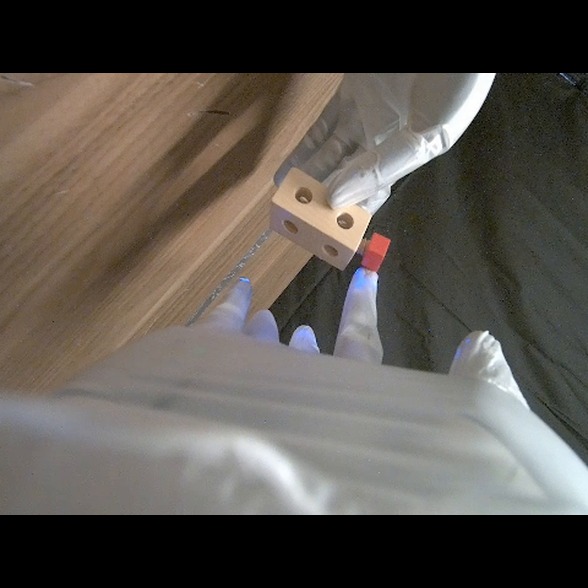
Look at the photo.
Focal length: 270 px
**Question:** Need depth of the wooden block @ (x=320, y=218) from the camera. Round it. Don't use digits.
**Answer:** Seven inches.

